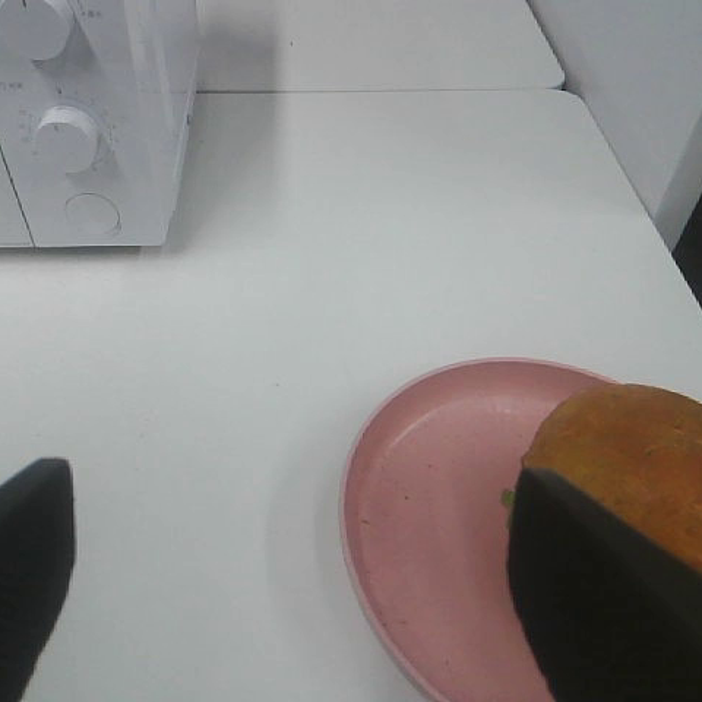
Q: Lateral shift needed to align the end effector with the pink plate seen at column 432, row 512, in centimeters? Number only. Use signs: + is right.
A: 7.4
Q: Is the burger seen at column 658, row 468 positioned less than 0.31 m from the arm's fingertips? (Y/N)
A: Y
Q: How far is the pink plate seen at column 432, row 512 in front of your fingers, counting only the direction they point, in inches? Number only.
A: 8.8
